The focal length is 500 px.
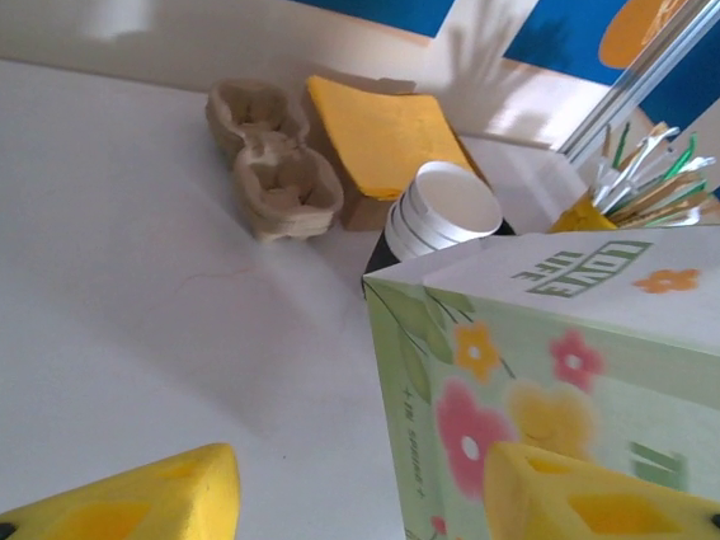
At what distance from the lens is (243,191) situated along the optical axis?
19.04 inches

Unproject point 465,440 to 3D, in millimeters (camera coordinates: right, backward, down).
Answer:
(45, -214, 73)

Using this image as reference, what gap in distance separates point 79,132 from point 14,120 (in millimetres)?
60

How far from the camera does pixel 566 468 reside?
78mm

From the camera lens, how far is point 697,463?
13.4cm

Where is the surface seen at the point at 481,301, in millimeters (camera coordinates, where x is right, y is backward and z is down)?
(45, -187, 12)

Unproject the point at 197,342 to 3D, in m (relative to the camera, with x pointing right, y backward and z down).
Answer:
(-0.144, -0.438, 0.064)

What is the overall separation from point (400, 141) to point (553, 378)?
0.53 metres

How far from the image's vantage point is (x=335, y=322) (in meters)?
0.51

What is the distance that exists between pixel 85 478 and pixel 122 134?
1.219 ft

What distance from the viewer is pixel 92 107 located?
22.02 inches

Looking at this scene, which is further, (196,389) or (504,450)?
(196,389)

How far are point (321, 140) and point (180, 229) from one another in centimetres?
21.0

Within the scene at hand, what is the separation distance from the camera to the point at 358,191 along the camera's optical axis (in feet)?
1.83

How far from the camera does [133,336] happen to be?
1.375ft

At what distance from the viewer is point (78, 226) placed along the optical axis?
0.46 metres

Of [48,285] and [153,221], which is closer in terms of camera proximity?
[48,285]

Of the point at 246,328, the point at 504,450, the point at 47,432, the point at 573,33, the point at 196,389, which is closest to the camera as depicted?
the point at 504,450

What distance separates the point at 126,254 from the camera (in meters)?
0.46

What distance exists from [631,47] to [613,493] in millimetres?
948

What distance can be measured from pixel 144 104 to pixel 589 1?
63.9cm

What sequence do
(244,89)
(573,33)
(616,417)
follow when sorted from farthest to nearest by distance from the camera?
(573,33) > (244,89) > (616,417)

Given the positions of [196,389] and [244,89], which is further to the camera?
[244,89]
